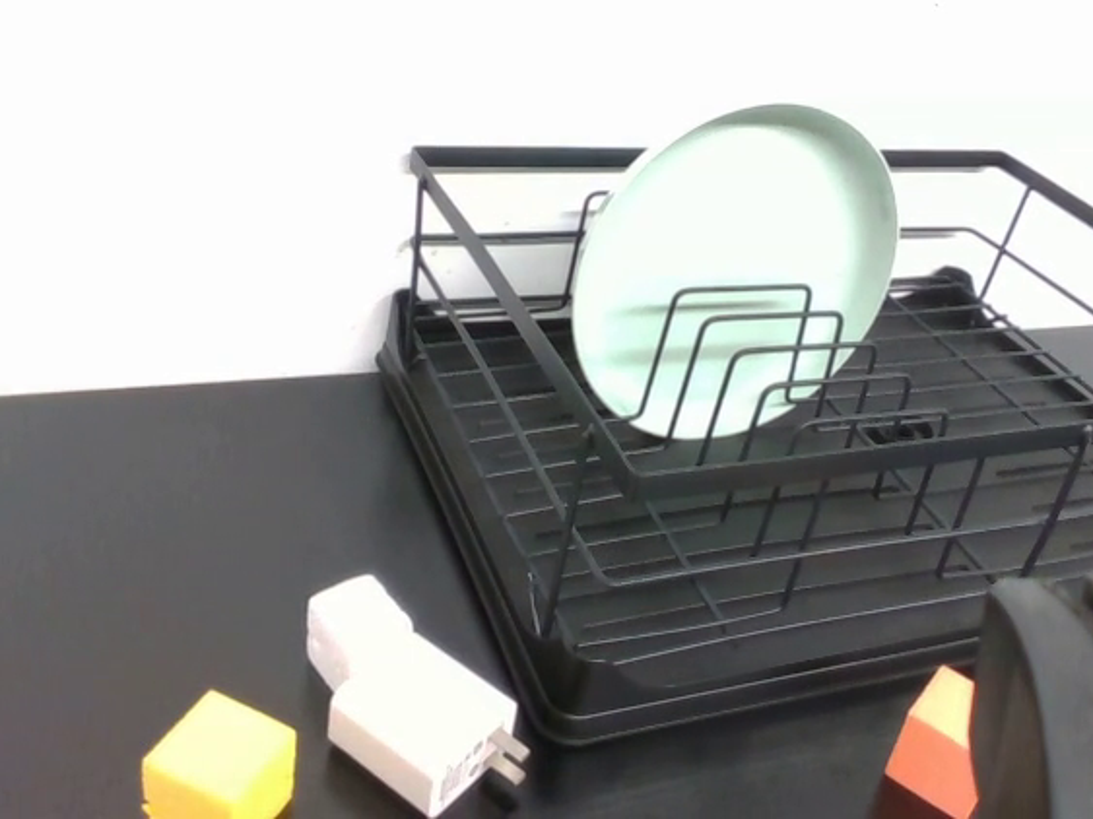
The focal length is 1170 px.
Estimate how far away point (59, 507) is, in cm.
55.5
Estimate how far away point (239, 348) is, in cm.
67.2
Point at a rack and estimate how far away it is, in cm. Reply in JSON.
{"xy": [657, 623], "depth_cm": 54.6}
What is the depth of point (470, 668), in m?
0.510
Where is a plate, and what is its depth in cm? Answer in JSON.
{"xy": [740, 247], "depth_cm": 64.4}
